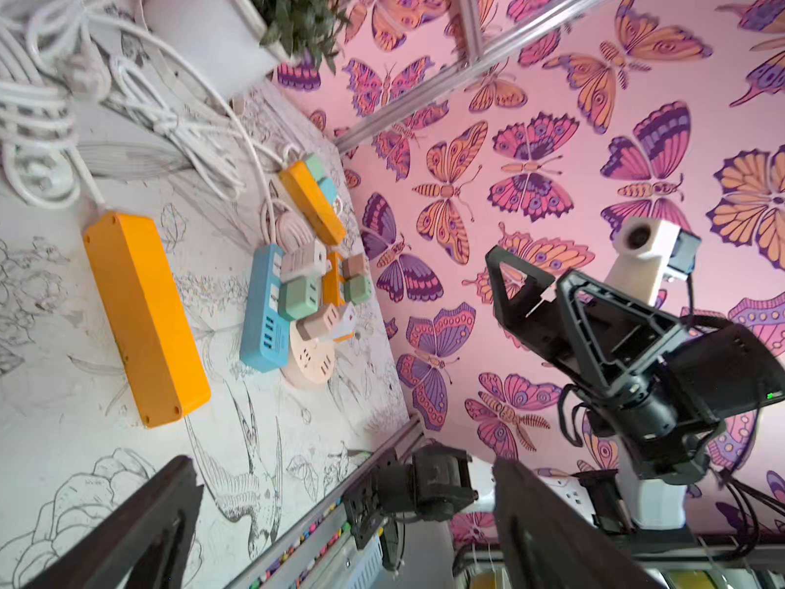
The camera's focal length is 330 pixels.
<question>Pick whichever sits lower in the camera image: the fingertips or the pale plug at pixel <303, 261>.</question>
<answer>The fingertips</answer>
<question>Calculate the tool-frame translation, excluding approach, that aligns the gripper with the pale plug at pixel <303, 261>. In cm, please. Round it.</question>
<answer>6 cm left / 7 cm down</answer>
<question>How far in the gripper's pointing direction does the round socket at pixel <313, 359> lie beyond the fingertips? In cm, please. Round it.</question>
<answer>About 29 cm</answer>
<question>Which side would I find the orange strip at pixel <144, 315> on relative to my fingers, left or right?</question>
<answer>Left</answer>
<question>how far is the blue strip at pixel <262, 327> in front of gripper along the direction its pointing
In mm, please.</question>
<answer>About 254 mm</answer>
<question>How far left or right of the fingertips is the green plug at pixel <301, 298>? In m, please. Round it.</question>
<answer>0.06 m left</answer>
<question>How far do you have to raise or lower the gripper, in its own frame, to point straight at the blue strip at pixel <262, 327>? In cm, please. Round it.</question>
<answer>12 cm down</answer>
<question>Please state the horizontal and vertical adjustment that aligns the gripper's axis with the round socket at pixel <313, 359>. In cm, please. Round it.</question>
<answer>5 cm left / 19 cm down</answer>
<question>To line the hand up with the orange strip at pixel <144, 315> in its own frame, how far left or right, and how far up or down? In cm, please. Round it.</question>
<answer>15 cm left / 4 cm down</answer>
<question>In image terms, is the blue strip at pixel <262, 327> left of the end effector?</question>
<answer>Yes</answer>
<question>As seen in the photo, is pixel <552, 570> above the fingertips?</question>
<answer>No</answer>
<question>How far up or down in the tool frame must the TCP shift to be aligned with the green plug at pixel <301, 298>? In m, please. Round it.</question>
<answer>0.10 m down</answer>
